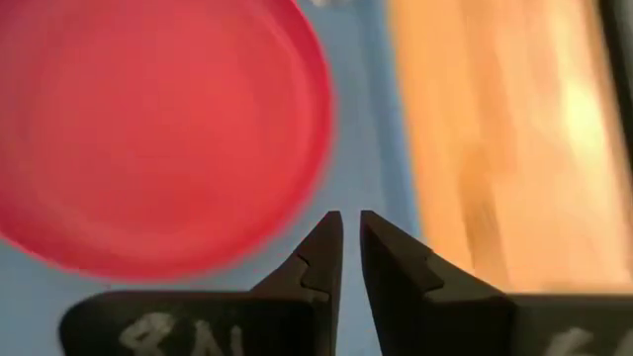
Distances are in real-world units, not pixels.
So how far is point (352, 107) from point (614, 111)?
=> 41.5 centimetres
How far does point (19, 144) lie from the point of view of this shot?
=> 19.9 centimetres
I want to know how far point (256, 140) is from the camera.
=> 27.3 centimetres
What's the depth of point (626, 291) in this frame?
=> 43.4 centimetres
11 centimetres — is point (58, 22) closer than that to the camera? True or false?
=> false
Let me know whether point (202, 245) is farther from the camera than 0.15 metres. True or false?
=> true
